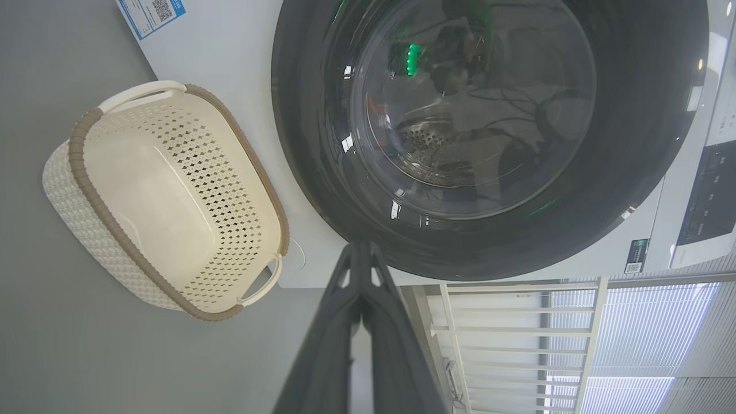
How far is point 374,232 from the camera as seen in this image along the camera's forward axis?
16.34 inches

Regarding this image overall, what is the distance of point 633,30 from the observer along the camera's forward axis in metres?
0.237

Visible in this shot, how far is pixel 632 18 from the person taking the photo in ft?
0.763
